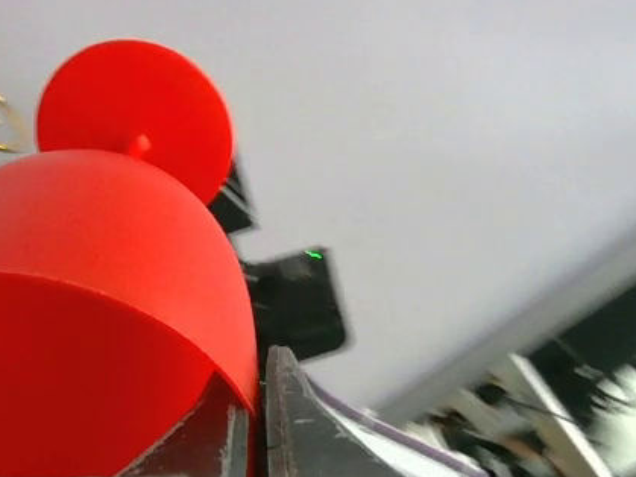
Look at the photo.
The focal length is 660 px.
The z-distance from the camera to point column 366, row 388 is 87.4 cm.
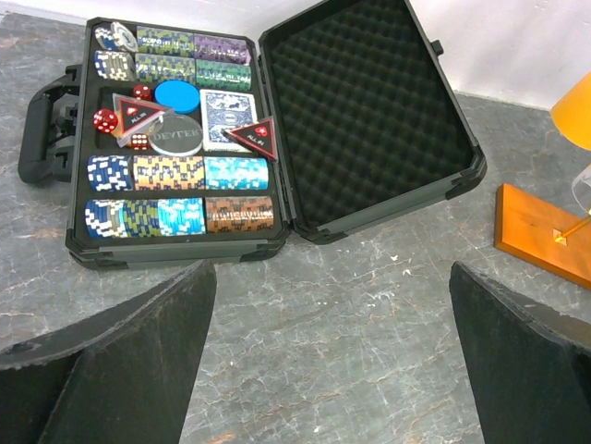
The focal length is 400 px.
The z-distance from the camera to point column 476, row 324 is 11.6 cm.
